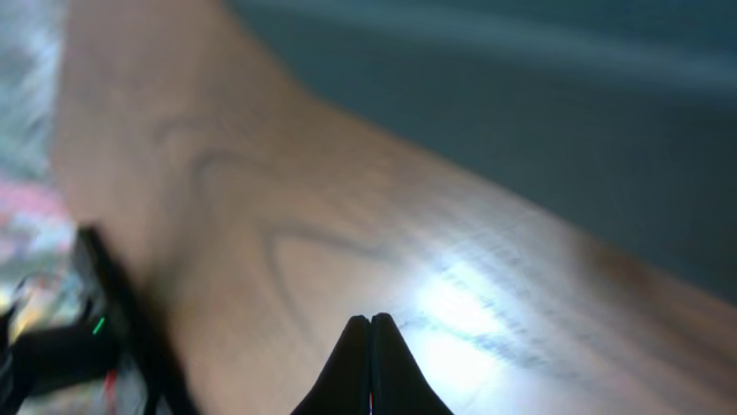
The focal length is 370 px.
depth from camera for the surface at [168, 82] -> That's 343 millimeters.
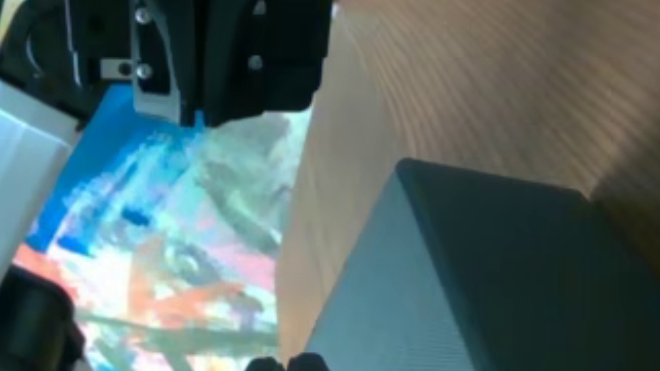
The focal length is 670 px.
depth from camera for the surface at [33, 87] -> That's 322 millimeters.
